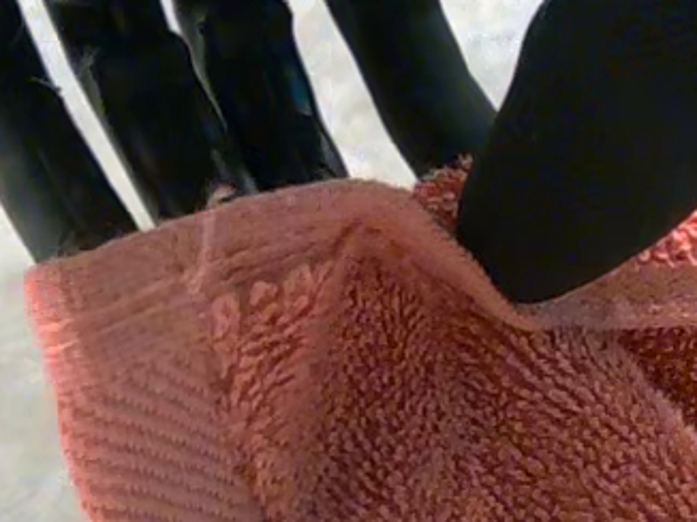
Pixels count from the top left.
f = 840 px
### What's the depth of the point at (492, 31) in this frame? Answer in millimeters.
In this image, the depth of the point at (492, 31) is roughly 906 mm.

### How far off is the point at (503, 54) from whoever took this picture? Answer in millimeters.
The distance from the camera to the point at (503, 54) is 899 mm.

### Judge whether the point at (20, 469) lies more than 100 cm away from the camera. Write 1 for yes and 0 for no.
0

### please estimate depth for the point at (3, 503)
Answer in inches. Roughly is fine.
From where the picture was taken, the point at (3, 503) is about 25 in away.

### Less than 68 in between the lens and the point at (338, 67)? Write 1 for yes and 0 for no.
1

